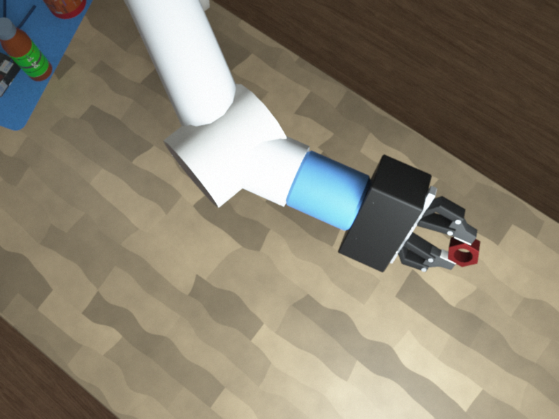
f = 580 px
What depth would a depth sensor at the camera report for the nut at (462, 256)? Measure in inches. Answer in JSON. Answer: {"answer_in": 20.6}
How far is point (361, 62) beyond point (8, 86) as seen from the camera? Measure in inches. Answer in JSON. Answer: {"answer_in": 37.3}
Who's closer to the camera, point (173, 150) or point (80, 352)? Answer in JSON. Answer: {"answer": "point (173, 150)"}
